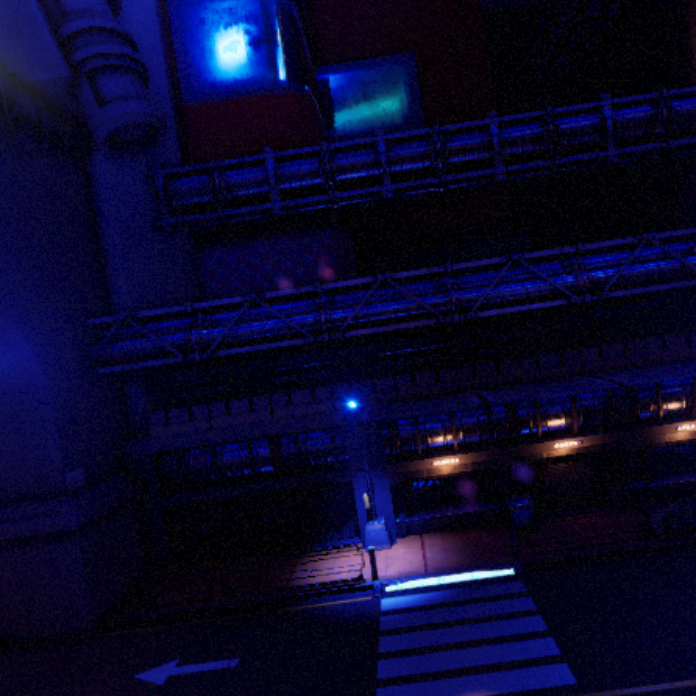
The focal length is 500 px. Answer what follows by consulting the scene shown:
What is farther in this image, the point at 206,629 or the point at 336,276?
the point at 336,276

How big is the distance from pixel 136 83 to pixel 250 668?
1991 centimetres

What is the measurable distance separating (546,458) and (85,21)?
23617 millimetres

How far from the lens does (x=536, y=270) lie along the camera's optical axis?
60.0ft

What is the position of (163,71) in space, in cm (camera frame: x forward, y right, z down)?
(2464, -852, -1290)

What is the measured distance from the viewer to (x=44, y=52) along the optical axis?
18.3 metres

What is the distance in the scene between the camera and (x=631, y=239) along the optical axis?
18158 mm

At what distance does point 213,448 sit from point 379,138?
15.2 meters

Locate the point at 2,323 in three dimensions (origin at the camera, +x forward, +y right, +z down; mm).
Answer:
(16417, -10607, -702)

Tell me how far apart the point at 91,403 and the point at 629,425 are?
21.7m

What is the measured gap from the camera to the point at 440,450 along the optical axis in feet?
70.2

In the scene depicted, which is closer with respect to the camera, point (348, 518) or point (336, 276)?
point (348, 518)

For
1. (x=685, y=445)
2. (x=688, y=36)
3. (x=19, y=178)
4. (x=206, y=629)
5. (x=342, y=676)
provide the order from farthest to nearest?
(x=688, y=36) → (x=685, y=445) → (x=19, y=178) → (x=206, y=629) → (x=342, y=676)

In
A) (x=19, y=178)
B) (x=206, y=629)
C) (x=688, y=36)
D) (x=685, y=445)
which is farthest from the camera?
(x=688, y=36)

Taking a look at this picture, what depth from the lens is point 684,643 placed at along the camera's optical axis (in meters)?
11.0

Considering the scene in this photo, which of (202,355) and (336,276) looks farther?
(336,276)

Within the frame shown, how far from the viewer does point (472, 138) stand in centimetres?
2227

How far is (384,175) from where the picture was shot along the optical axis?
73.3ft

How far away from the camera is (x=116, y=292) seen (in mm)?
22298

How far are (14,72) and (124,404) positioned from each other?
1245 centimetres

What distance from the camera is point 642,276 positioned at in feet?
59.4

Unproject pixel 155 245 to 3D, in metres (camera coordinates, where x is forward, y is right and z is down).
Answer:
(23.31, -8.51, -4.52)

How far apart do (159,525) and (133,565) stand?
1778 millimetres
